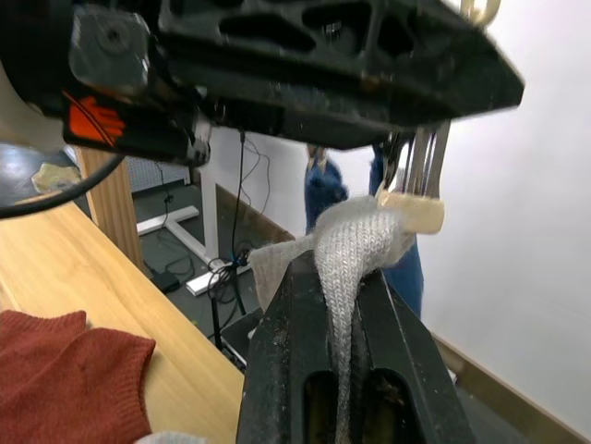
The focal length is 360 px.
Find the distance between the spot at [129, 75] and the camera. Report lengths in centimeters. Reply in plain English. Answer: The spot at [129, 75] sits 6.9 cm from the camera.
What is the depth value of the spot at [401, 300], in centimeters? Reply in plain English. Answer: Along the camera's viewing axis, the spot at [401, 300] is 6.9 cm out.
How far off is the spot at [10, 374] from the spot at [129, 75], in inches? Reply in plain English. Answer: The Euclidean distance from the spot at [129, 75] to the spot at [10, 374] measures 11.8 in.
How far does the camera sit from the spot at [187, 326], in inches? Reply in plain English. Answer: Seen from the camera, the spot at [187, 326] lies at a depth of 12.1 in.
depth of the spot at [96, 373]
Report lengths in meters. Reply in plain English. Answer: The spot at [96, 373] lies at roughly 0.254 m from the camera.
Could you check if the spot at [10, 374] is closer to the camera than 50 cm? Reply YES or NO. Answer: YES
